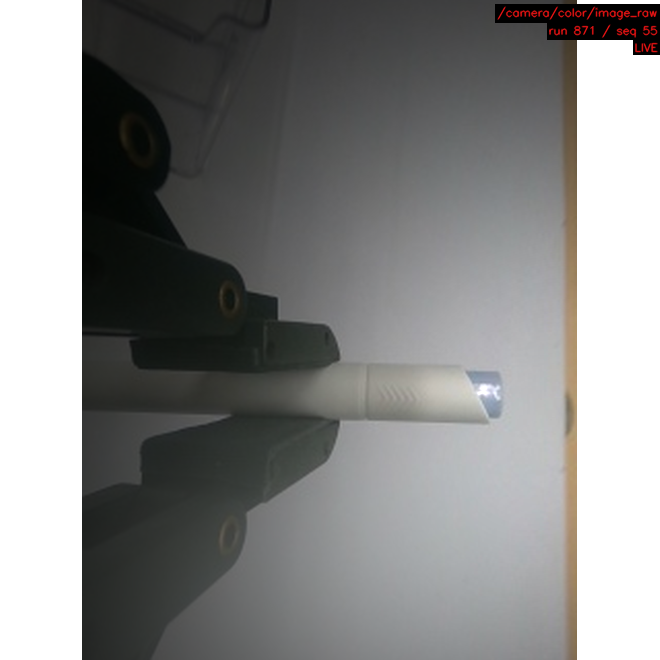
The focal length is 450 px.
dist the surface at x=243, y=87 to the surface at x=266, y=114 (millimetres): 19
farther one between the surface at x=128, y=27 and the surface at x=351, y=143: surface at x=351, y=143
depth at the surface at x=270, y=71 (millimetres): 267
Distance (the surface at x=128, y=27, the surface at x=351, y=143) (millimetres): 134
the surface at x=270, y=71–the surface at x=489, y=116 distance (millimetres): 185
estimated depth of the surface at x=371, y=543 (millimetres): 246
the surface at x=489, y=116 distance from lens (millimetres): 357
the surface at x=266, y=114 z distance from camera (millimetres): 261
